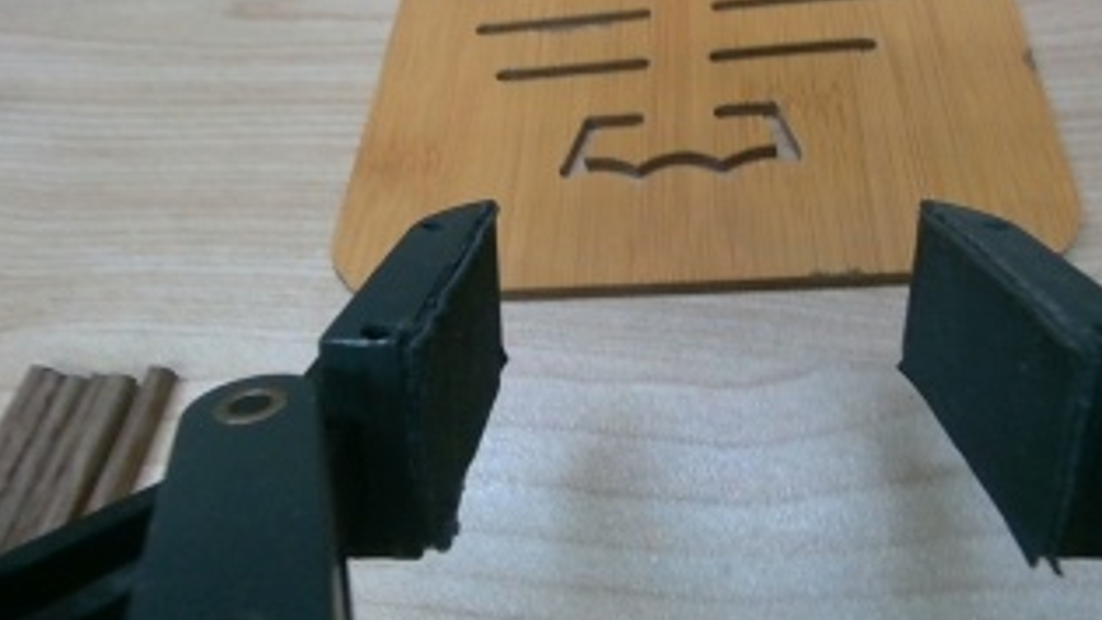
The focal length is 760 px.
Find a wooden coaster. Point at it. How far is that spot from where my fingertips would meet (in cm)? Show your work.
Where the fingertips would meet: pixel (701, 251), depth ≈ 11.2 cm
Wooden coaster: pixel (708, 57), depth ≈ 16.5 cm
Ahead = object depth − fingertip depth = 16.5 − 11.2 = 5.3 cm
Right of the fingertips ≈ 0.6 cm
Down from the fingertips ≈ -3.9 cm
Straight-line distance = √(ahead² + right² + down²) = √(5.3² + 0.6² + (-3.9)²) = 6.6 cm
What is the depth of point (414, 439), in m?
0.069
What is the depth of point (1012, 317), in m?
0.076
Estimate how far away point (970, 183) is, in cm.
14.0
